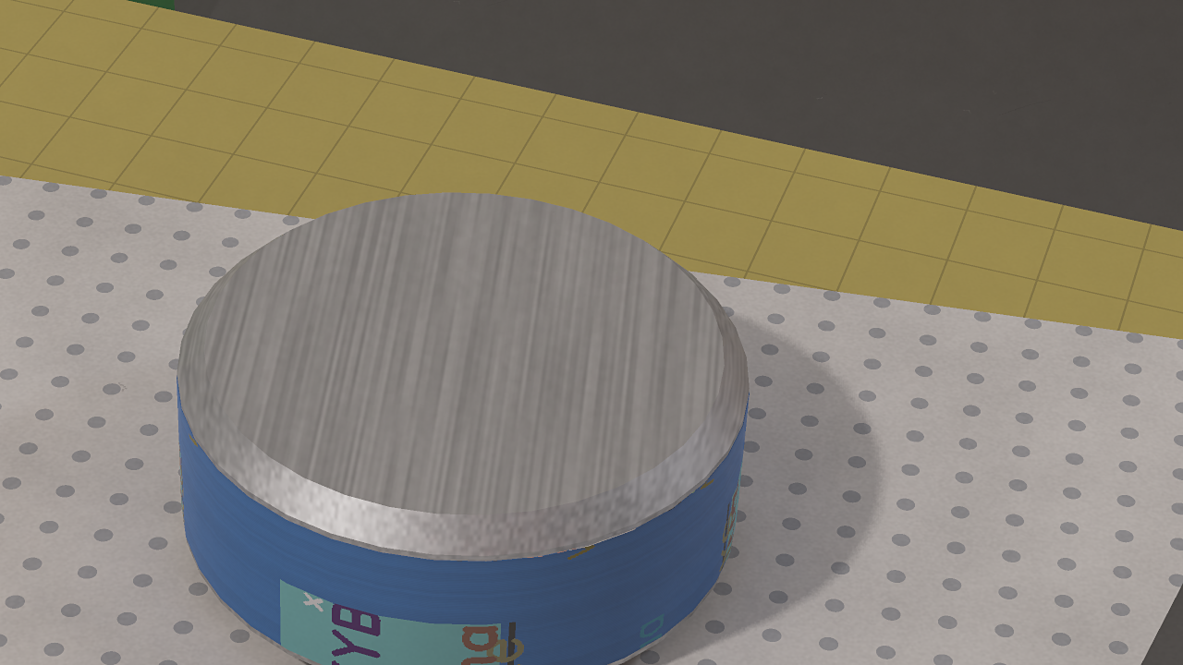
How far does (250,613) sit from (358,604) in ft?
0.073

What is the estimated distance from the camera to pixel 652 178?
0.577 meters

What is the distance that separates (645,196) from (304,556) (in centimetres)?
14.0

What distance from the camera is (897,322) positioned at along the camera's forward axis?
545mm

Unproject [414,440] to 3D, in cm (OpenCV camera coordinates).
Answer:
(-2.5, 1.5, 46.0)

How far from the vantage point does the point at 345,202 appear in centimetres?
56.6

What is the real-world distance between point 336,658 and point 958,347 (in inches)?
5.20

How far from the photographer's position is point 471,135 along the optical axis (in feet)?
1.919

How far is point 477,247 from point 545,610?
68mm

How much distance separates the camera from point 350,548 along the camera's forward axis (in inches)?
17.69

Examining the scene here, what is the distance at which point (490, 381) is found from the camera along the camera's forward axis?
0.471 metres

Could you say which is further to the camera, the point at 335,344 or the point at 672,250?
the point at 672,250

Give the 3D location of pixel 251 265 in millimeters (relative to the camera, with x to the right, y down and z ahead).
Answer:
(-52, -10, 490)

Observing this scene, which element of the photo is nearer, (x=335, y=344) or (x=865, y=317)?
(x=335, y=344)

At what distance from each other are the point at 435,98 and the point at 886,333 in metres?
0.103

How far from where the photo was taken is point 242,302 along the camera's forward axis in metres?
0.483

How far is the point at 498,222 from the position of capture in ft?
1.647

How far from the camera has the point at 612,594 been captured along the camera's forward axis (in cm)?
46.0

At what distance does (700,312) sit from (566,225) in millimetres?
29

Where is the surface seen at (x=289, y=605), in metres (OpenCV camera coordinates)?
(-0.043, 0.039, 0.462)
